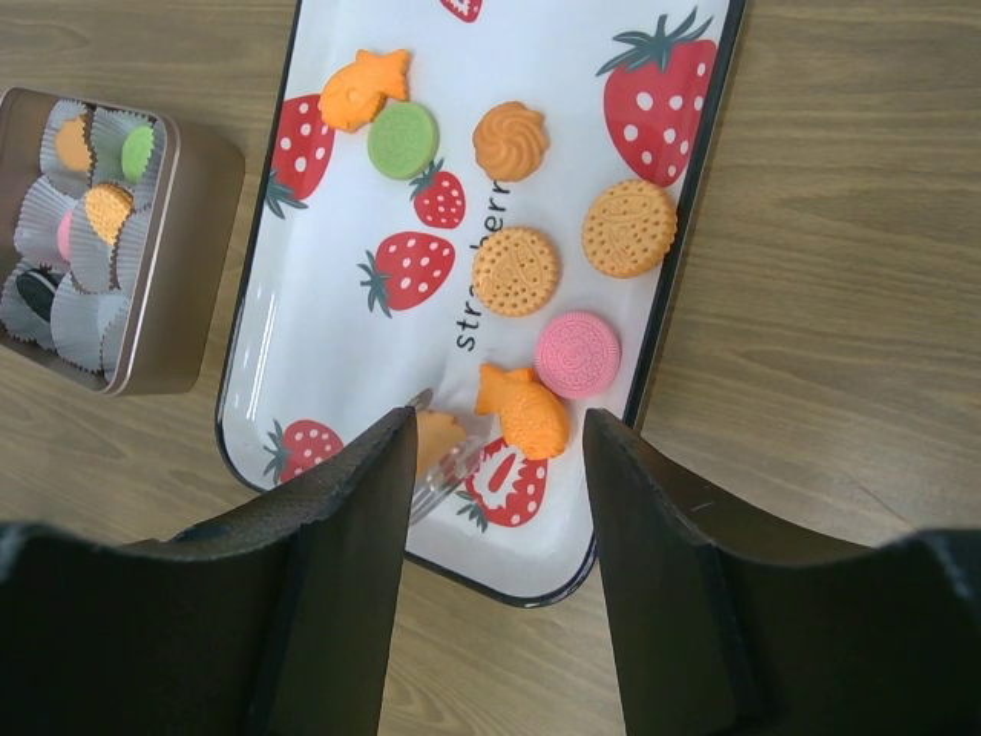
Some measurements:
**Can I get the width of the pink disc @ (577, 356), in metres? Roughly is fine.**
About 0.04 metres, judging by the image.

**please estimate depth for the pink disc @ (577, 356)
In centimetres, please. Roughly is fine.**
30 centimetres or so.

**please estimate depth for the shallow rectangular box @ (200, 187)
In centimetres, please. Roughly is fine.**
It's 38 centimetres away.

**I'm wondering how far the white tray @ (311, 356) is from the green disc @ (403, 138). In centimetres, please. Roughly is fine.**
Somewhere around 14 centimetres.

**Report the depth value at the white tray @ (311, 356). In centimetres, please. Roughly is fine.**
It's 38 centimetres away.

